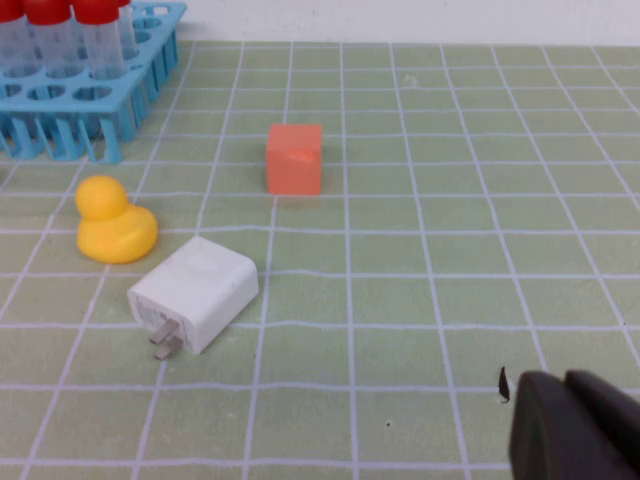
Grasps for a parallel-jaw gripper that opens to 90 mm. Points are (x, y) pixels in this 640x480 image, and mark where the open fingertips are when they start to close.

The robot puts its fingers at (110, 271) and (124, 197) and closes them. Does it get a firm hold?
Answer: Yes

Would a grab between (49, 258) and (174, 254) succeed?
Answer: No

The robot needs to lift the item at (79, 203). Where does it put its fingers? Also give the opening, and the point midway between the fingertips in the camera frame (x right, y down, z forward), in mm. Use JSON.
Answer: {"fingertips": [[64, 230], [170, 234]], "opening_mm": 66, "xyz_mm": [-122, -9, 378]}

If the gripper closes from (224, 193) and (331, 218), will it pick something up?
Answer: No

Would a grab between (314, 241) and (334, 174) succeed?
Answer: No

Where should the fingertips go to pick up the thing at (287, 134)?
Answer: [[255, 170], [336, 174]]

